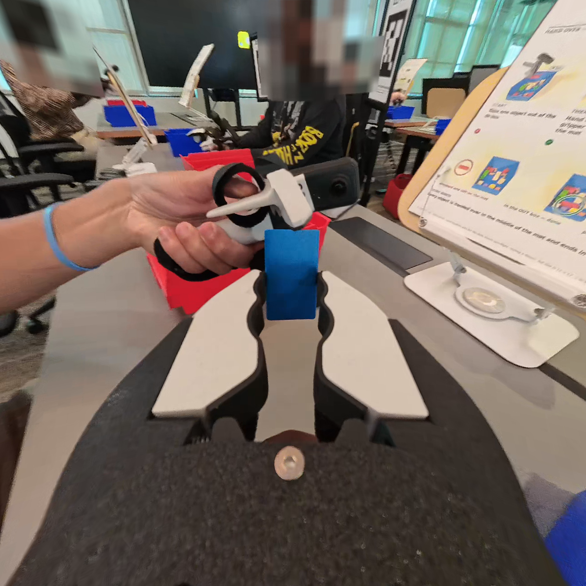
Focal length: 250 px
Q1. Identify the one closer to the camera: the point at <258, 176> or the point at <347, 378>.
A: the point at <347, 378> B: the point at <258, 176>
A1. A

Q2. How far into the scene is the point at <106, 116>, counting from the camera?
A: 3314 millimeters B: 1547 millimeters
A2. B

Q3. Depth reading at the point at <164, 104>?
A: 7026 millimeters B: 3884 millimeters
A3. B

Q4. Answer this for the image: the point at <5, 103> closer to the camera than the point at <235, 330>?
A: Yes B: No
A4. B

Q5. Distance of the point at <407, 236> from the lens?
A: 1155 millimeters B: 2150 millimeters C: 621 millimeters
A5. C

